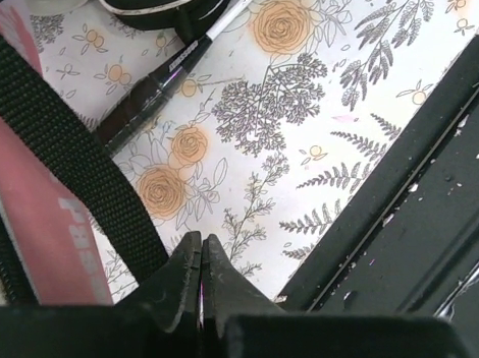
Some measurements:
1. Counting sideways only, which of the dark racket handle at (149, 100) or the black strap at (33, 124) sits farther from the right side of the frame?
the black strap
2. Applying a synthetic depth-of-field filter focused right near the lens, which would lose more detail, the dark racket handle at (149, 100) or the black strap at (33, 124)?
the dark racket handle
3. Should someone who says the black strap at (33, 124) appears left of the gripper in the wrist camera view be corrected?
no
4. If the true camera distance of the dark racket handle at (149, 100) were mistakenly recorded as the distance of the black strap at (33, 124), would the recorded value for the black strap at (33, 124) be too high or too low?
too high
5. Would cropping away the right half of the photo leave the dark racket handle at (149, 100) in it?
yes
